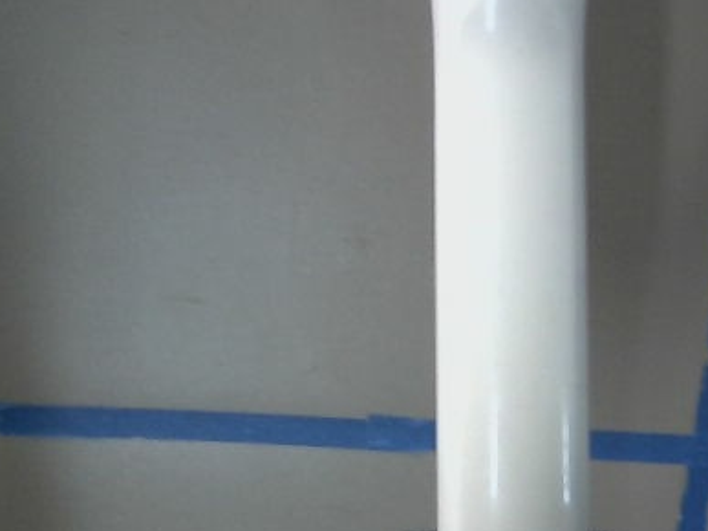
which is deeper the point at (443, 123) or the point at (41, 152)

The point at (41, 152)

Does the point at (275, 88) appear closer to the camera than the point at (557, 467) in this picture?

Nope

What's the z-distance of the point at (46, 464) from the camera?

About 0.262 m

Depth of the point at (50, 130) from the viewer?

About 0.238 m

